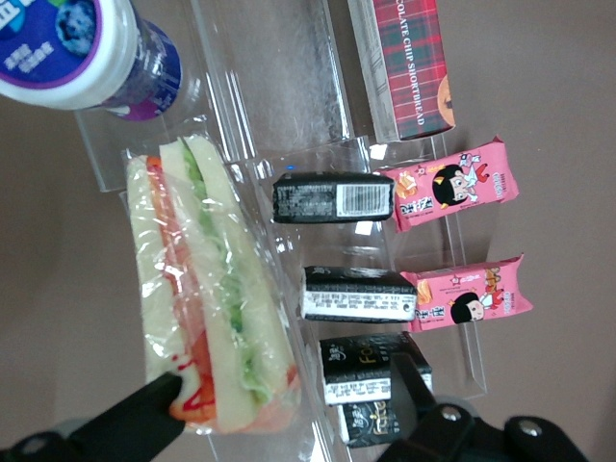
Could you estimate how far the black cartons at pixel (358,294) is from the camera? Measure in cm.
23.6 centimetres
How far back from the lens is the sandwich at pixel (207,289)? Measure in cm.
14.4 centimetres
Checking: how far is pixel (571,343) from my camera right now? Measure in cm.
41.6 centimetres
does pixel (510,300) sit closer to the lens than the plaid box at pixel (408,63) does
no
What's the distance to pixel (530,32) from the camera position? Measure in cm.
35.1 centimetres
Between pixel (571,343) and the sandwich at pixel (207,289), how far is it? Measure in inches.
17.4 inches
